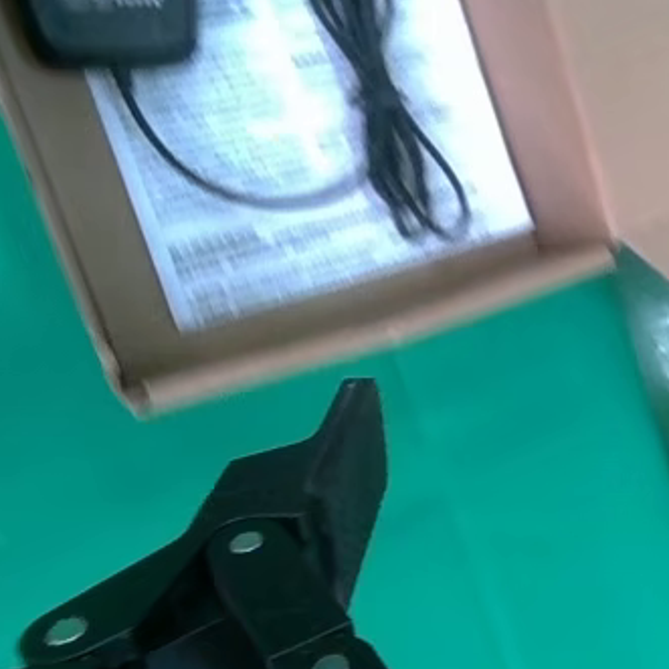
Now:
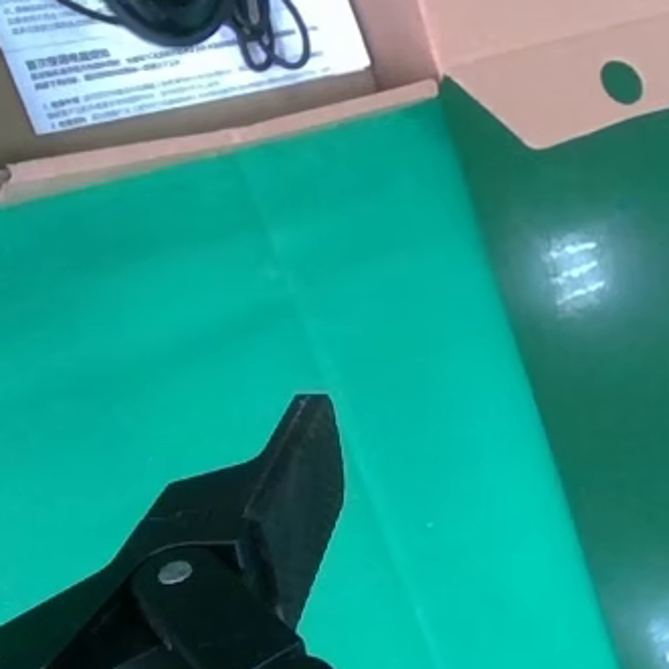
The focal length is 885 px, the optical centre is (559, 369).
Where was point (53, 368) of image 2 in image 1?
hidden
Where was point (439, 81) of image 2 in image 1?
[614, 250]
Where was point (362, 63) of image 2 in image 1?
[526, 230]
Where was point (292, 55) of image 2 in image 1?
[449, 224]
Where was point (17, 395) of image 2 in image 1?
hidden
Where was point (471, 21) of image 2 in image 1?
[650, 181]
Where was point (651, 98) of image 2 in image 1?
out of view
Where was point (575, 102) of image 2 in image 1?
out of view
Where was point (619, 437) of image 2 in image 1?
out of view
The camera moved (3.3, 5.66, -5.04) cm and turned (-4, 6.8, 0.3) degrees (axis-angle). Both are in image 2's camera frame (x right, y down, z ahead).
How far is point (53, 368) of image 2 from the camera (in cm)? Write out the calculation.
Same point in image 1: hidden, so can't triangulate
Estimated depth ~ 34.1 cm
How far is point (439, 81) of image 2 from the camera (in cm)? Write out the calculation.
Same point in image 1: (614, 250)
Lens distortion: small
Without the rotation = (614, 250) rotated by (4, -6.8, -0.3) degrees = (508, 186)
Shift in y = 186 - 81 = 105 px
Pixels from centre = 186 - 369 = -183 px
Depth = (focal length * move down - pixels from centre * move ahead) / shift = (885 * 5.66 - (-183) * (-5.04)) / 105 = (5009.1 - 922.32) / 105 = 4086.78 / 105 = 38.9 cm
